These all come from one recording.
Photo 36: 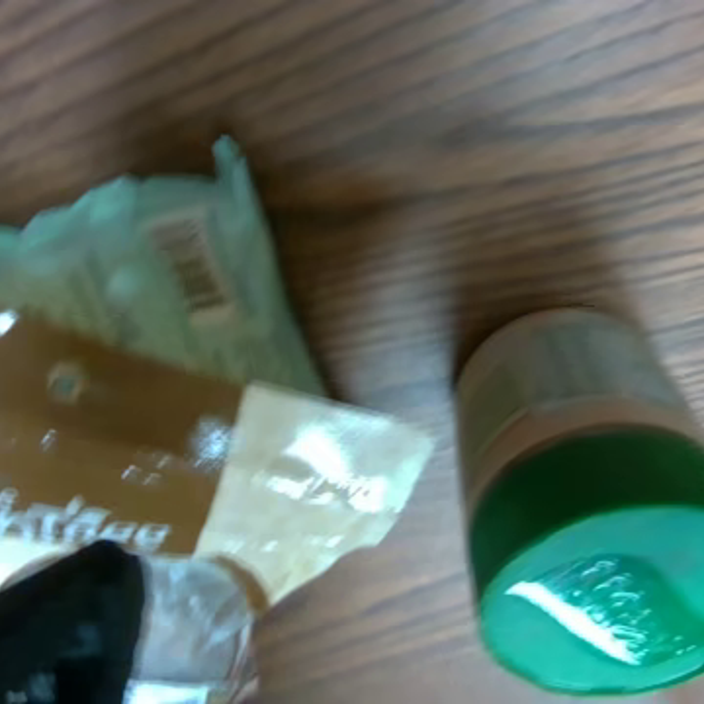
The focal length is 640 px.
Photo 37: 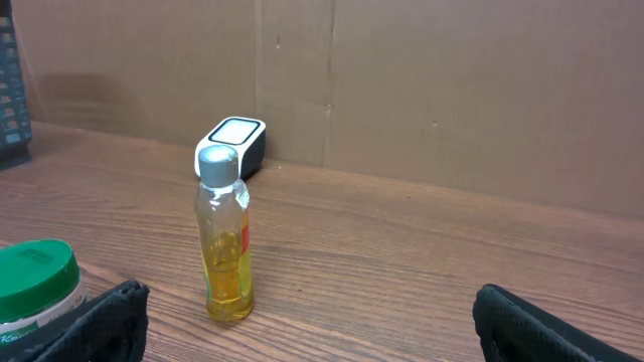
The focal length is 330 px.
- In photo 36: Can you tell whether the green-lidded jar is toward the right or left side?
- Right.
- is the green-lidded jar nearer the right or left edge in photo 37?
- Left.
